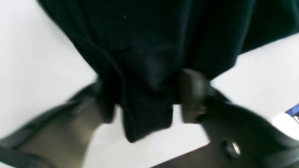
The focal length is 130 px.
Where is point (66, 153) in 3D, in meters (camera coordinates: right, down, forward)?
(-0.042, 0.033, 0.062)

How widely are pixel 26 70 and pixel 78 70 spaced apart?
0.052m

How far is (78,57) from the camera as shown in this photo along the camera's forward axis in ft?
0.347

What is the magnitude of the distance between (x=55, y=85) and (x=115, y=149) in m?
0.095

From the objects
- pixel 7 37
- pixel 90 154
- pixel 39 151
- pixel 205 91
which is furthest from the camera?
pixel 90 154

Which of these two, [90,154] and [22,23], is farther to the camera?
[90,154]

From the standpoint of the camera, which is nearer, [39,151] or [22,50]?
[39,151]

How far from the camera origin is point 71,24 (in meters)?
0.092

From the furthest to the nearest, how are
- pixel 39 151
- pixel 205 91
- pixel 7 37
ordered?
pixel 7 37, pixel 205 91, pixel 39 151

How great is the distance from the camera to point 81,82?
0.118 m

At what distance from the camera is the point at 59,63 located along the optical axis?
113 mm

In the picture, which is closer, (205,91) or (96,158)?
(205,91)

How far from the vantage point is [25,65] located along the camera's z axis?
0.380 ft

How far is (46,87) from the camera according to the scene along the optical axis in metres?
0.123

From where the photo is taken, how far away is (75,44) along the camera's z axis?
3.85 inches

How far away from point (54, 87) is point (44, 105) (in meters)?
0.028

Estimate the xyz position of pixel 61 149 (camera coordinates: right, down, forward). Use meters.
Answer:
(-0.042, 0.030, 0.059)

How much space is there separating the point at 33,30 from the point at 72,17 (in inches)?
1.73

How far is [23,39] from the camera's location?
0.352 ft

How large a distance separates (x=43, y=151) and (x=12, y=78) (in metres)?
0.121

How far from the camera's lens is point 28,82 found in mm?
122

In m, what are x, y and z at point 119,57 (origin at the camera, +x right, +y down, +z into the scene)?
(-0.026, -0.022, 0.103)

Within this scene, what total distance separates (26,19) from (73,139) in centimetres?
10.8
